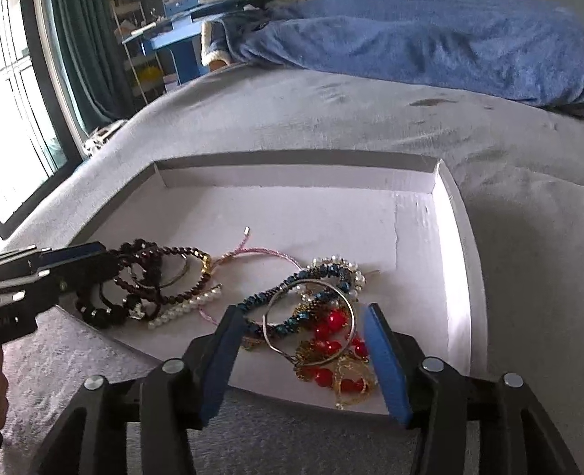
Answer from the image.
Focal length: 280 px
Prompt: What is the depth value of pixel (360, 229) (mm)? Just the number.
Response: 199

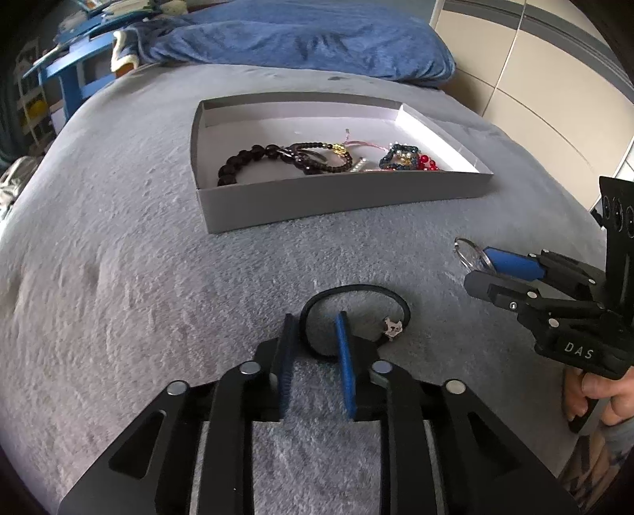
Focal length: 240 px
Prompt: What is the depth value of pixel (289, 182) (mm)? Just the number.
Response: 132

